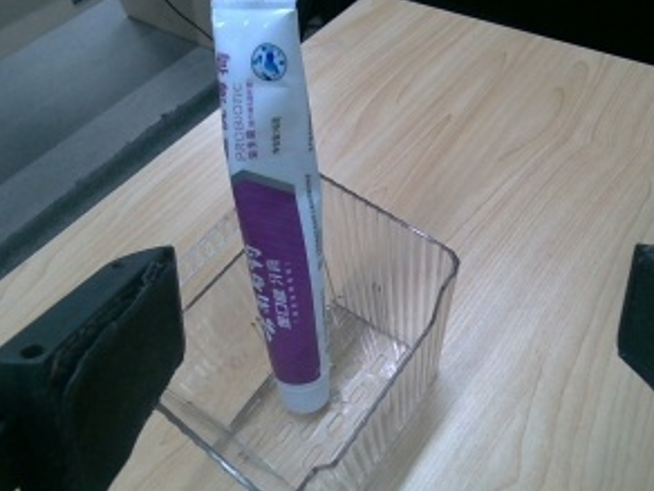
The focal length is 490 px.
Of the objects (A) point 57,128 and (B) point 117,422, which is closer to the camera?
(B) point 117,422

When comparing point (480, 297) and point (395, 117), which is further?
point (395, 117)

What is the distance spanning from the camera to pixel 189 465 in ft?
0.86

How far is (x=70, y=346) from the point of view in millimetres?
62

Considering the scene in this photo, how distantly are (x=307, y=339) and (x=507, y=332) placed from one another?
0.404 ft

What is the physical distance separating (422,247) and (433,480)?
12.0cm

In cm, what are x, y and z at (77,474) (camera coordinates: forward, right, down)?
(6.2, -3.1, 2.8)

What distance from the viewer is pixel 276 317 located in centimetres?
21.2

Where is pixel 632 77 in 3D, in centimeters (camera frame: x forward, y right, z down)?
(37.8, 24.7, -13.6)

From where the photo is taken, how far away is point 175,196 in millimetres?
379

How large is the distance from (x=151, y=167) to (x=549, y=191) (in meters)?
0.31

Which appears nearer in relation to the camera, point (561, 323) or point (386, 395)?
point (386, 395)

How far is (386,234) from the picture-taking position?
0.21 meters

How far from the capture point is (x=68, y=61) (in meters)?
1.70

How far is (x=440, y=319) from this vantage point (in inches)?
7.75

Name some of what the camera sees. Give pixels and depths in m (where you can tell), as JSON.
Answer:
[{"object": "purple-and-white tube", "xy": [274, 193], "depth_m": 0.176}, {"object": "clear plastic tray", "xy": [408, 306]}]

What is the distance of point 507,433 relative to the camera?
0.24 m

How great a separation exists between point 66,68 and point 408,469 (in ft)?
6.08
